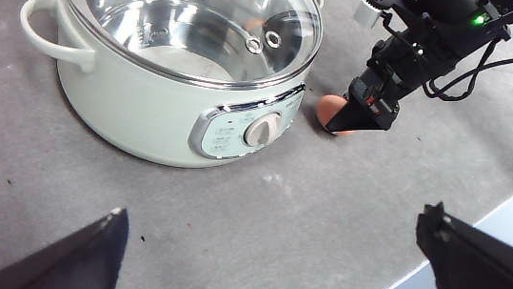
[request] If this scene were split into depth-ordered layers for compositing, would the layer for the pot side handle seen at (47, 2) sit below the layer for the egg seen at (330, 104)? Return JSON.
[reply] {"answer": "no"}
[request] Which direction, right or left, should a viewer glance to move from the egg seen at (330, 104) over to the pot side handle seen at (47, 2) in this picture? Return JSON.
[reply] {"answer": "left"}
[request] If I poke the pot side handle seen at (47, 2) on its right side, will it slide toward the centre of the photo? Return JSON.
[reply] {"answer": "no"}
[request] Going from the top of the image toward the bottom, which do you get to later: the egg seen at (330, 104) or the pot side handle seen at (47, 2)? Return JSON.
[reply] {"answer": "the egg"}
